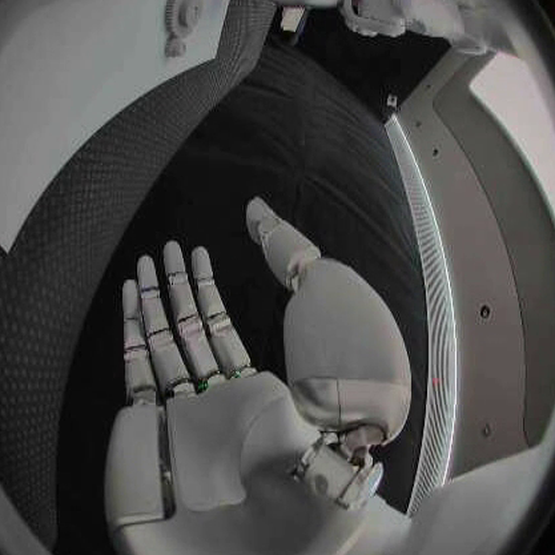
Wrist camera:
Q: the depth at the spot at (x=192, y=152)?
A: Close to 29.7 cm.
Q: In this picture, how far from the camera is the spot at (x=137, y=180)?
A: 18.8 cm.
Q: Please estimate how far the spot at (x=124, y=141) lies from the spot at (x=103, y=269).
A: About 14.3 cm, straight-line.
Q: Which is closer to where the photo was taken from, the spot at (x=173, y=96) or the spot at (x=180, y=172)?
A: The spot at (x=173, y=96) sits closer.
